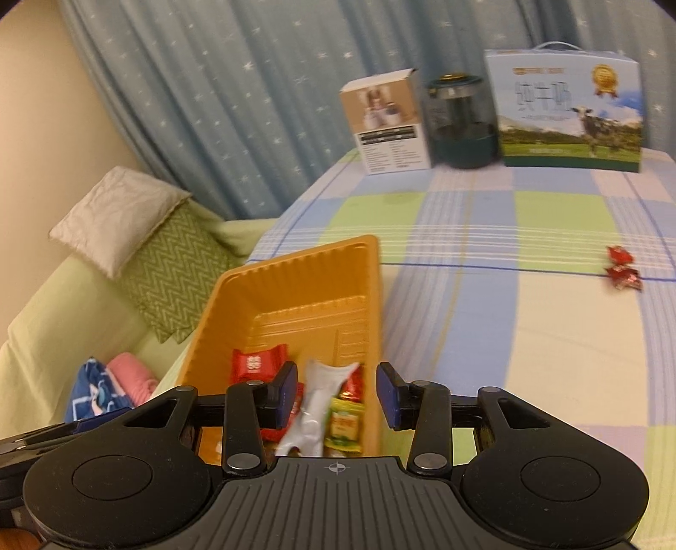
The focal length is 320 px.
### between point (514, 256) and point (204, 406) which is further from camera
point (514, 256)

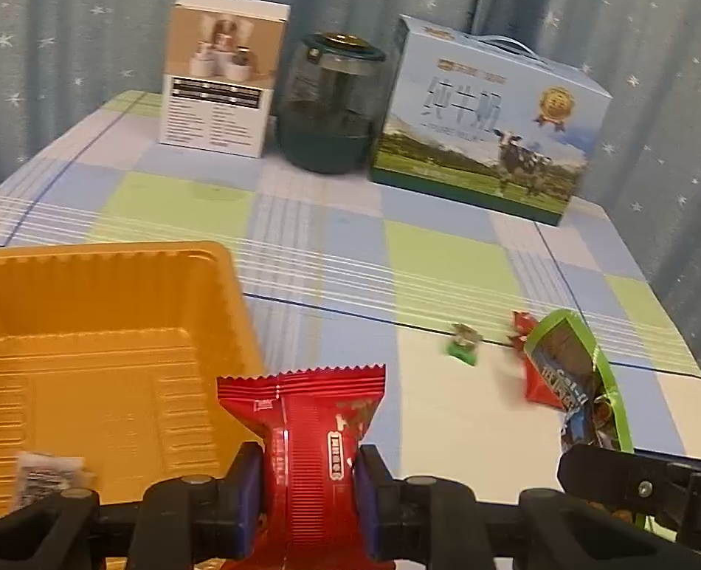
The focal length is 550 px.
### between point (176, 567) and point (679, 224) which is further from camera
point (679, 224)

